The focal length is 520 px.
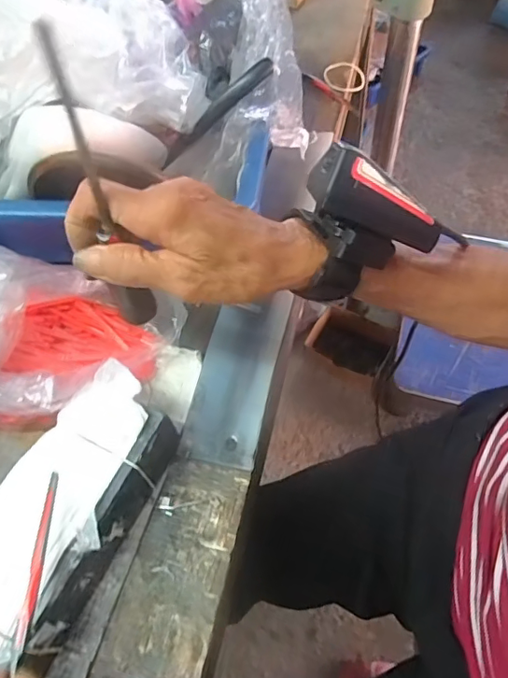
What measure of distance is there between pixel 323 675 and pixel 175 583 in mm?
634

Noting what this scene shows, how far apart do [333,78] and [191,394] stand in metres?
0.39

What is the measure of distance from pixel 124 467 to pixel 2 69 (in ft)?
0.76

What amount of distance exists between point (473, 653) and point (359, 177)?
31.1cm

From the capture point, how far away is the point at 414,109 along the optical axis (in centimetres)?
149.3

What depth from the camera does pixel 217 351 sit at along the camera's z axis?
36.7 cm

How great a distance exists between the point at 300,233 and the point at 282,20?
0.23 m

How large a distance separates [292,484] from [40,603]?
11.08 inches

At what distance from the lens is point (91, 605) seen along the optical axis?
30.2 centimetres

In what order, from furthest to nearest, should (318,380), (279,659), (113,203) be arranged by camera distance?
(318,380) > (279,659) > (113,203)

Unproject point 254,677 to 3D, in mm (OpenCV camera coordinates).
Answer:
(1, 518, 805)

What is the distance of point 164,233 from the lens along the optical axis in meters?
0.25

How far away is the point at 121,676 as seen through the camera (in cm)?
28.5

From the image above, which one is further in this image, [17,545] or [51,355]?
[51,355]

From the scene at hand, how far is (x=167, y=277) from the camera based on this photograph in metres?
0.25

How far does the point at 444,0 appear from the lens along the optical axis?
178.1 centimetres

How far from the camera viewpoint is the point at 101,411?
314 mm

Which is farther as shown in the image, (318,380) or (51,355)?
(318,380)

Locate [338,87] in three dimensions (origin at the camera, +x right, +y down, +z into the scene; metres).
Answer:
(0.090, -0.267, 0.543)

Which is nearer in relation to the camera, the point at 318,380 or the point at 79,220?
the point at 79,220

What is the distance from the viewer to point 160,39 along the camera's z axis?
1.400 feet

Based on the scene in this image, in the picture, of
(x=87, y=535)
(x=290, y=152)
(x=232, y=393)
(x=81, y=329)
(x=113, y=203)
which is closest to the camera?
(x=113, y=203)

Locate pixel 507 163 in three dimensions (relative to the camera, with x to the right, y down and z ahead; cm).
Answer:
(67.2, -46.6, 135.8)
